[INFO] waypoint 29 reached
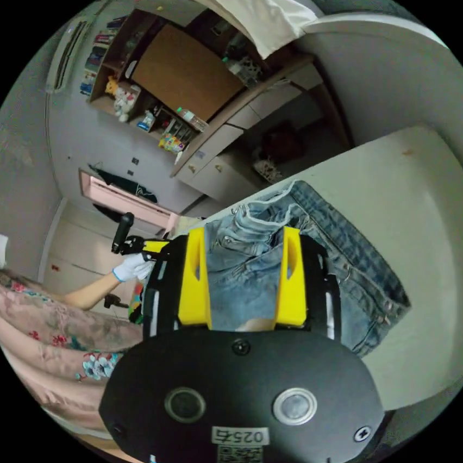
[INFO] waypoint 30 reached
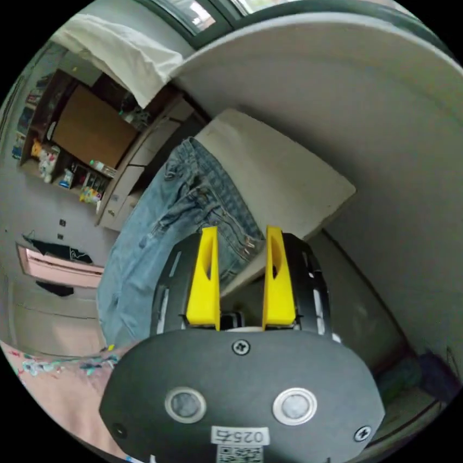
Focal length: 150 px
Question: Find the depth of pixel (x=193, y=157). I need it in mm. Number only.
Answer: 373

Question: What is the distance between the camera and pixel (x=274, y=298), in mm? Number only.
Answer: 66

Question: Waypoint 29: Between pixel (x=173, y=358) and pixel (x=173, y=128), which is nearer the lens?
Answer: pixel (x=173, y=358)

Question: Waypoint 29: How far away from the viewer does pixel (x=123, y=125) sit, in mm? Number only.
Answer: 1132

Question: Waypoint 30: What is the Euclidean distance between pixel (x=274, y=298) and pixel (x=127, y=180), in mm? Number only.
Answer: 1265

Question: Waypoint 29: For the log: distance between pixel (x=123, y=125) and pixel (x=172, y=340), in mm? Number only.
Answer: 1907

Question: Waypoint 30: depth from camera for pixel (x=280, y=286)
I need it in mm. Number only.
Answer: 71

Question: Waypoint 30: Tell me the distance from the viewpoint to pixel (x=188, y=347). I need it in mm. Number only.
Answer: 45

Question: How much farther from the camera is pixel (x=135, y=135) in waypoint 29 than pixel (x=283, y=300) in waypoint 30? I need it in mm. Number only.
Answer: 1194

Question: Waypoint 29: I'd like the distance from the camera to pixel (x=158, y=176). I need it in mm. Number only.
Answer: 1813

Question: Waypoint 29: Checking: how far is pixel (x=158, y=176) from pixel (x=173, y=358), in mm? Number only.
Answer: 2145

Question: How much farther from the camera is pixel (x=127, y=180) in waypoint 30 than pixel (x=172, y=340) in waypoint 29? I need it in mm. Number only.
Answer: 913

